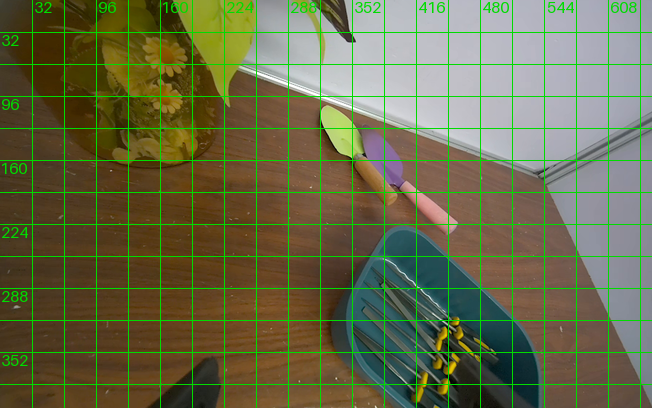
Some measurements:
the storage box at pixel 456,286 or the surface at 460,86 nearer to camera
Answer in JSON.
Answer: {"answer": "storage box at pixel 456,286"}
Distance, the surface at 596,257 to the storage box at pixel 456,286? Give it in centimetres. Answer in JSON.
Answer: {"answer_cm": 55.4}
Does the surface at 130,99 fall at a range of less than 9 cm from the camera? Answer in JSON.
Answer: {"answer": false}
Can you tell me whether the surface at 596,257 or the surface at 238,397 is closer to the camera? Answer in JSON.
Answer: {"answer": "surface at 238,397"}
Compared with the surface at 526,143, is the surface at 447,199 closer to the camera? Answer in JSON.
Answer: {"answer": true}
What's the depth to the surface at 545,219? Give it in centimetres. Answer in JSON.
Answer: {"answer_cm": 58.0}
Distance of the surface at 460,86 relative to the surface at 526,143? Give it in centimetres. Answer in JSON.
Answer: {"answer_cm": 28.1}
